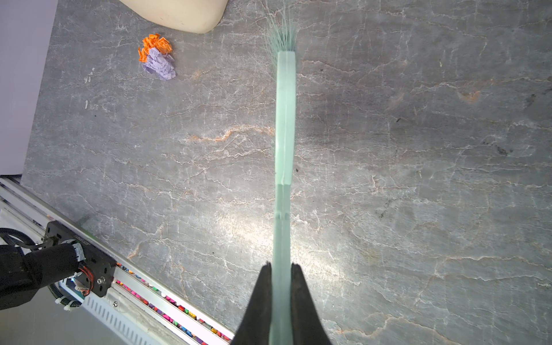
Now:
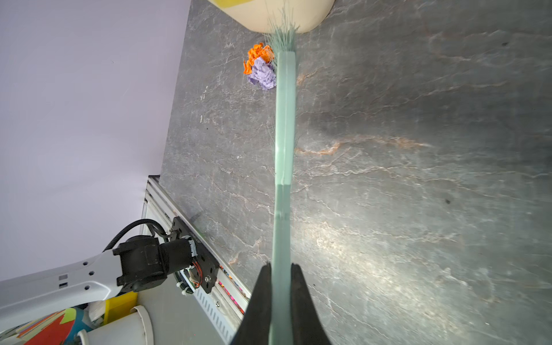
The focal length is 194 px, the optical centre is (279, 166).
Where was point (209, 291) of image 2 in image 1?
[103, 294]
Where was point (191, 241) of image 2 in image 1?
[75, 244]
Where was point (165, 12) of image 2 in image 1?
out of view
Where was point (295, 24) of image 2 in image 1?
[188, 24]
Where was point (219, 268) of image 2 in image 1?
[116, 266]
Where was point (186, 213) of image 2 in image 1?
[68, 215]
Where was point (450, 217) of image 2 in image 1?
[298, 180]
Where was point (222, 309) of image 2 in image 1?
[121, 307]
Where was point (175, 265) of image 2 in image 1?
[52, 274]
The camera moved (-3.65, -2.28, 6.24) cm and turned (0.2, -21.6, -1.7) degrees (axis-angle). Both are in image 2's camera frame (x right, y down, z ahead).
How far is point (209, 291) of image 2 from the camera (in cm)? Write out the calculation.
Same point in image 1: (103, 294)
Lens distortion: small, but non-square pixels can throw off triangulation
Estimated depth ≈ 40.9 cm
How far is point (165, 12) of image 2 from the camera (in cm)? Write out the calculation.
Same point in image 1: out of view, so can't triangulate
Estimated depth ≈ 53.2 cm
